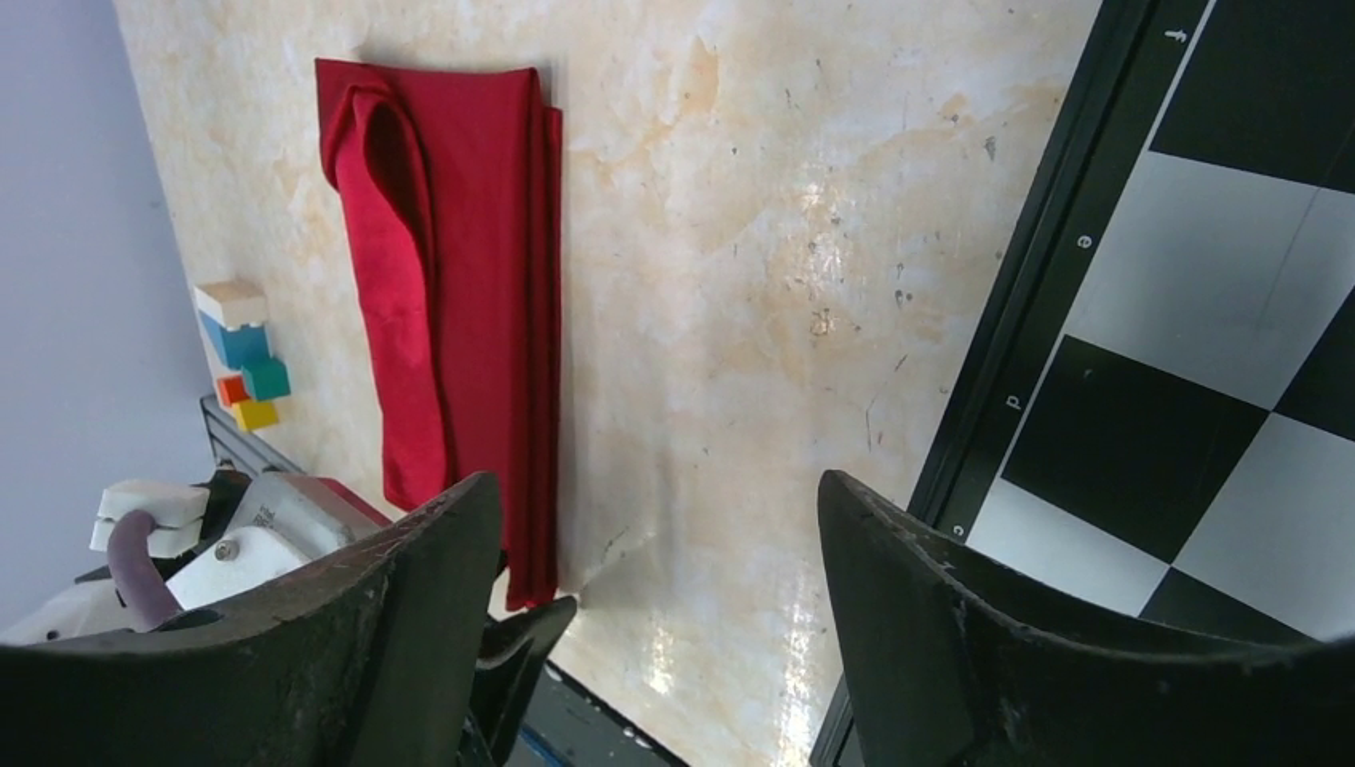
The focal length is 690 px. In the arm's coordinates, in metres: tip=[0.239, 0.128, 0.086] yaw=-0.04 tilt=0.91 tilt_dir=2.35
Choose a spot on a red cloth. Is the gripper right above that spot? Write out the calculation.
Red cloth: at (440, 139)
Going straight down, the gripper lands at: (838, 403)
Gap right in the picture ≈ -0.195 m
Gap up in the picture ≈ 0.078 m
Picture right, in the arm's axes = (cos(yaw), sin(yaw)) = (cos(-0.04), sin(-0.04)) = (0.999, -0.040)
Picture up, in the arm's axes = (-sin(yaw), cos(yaw)) = (0.040, 0.999)
Move = gap right × picture right + gap up × picture up = -0.195 × (0.999, -0.040) + 0.078 × (0.040, 0.999) = (-0.192, 0.086) m
New position = tip + move = (0.239, 0.128) + (-0.192, 0.086) = (0.047, 0.214) m
Distance to move = √((-0.192)² + 0.086²) = 0.210 m
Lined up (within 0.02 m)? 0.210 ≥ 0.02, so no
